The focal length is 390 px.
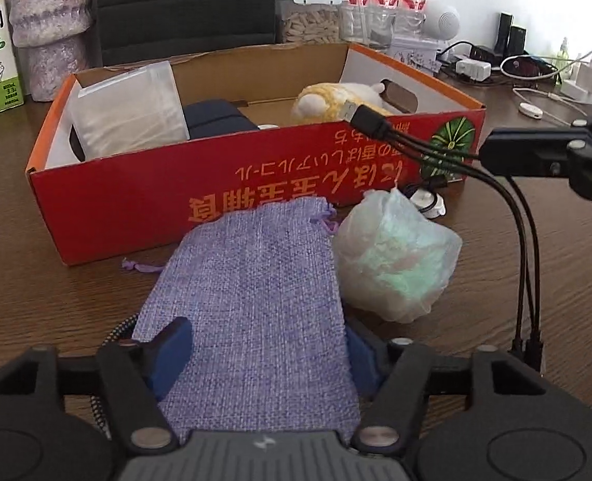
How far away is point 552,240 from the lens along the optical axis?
266mm

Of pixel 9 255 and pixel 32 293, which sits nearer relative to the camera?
pixel 32 293

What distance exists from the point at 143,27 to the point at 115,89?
0.293 metres

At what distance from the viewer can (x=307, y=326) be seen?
0.157 m

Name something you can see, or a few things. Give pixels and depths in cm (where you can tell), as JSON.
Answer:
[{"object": "flat lilac woven drawstring pouch", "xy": [259, 297], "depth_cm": 17.4}, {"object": "red open cardboard box", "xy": [145, 198], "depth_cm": 20.9}, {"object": "black multi-plug charging cable", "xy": [524, 255]}, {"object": "crumpled pale green plastic bag", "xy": [394, 250], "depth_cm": 16.6}]

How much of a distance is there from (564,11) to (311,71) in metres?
0.880

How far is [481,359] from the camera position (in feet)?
0.283

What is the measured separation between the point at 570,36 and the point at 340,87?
0.982 metres

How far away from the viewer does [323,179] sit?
0.830 feet

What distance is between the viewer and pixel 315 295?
0.166 m

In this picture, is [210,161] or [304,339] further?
[210,161]

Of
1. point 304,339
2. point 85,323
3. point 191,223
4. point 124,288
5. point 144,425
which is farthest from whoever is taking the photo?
point 191,223

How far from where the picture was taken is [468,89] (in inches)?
22.21

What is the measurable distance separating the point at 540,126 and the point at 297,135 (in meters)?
0.453

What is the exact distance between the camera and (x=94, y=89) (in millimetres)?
242

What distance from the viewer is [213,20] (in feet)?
1.574

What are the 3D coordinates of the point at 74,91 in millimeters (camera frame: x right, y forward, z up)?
(-211, 309, 144)

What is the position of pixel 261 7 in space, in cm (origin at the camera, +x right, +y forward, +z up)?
(-4.4, 48.2, 33.4)
